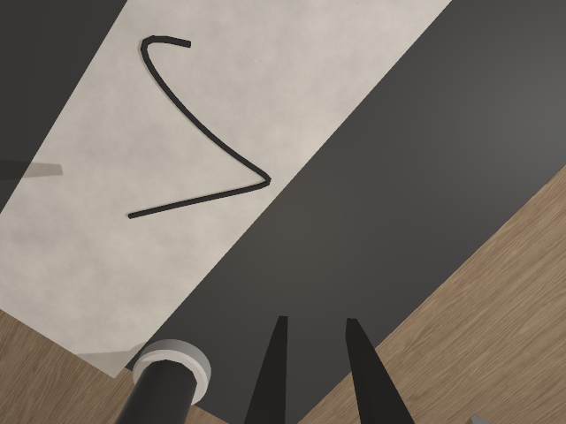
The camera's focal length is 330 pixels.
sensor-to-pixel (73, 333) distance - 40.0 cm.
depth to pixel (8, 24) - 29.2 cm.
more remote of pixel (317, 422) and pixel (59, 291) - Pixel (317, 422).
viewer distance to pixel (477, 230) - 34.2 cm.
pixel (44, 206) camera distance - 34.7 cm.
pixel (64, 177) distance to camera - 33.6 cm.
